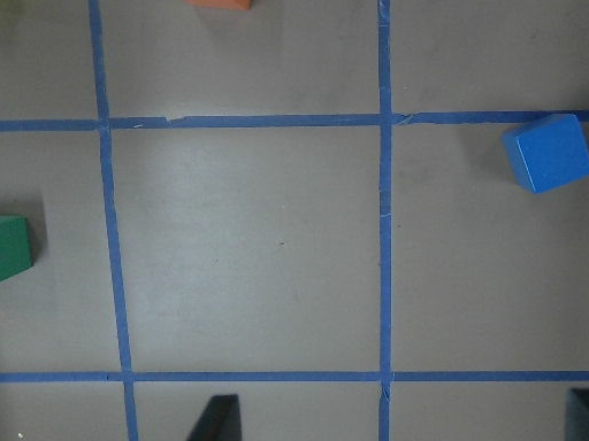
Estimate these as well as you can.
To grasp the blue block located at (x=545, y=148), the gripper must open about 6 centimetres.
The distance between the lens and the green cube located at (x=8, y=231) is 46 centimetres.
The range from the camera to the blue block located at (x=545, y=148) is 41 centimetres.
